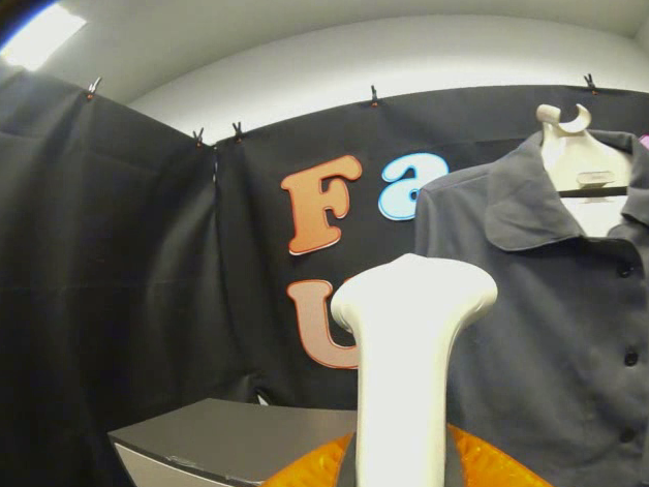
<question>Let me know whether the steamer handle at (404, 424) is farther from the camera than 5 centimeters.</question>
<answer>Yes.</answer>
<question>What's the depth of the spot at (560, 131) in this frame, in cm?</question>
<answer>36.0 centimeters.</answer>
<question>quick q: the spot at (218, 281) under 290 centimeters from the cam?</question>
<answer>Yes.</answer>
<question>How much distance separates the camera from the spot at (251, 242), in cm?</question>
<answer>143.0 centimeters.</answer>
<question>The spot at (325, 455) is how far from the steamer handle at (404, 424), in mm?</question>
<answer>35 millimeters.</answer>
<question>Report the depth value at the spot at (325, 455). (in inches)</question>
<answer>4.1 inches.</answer>
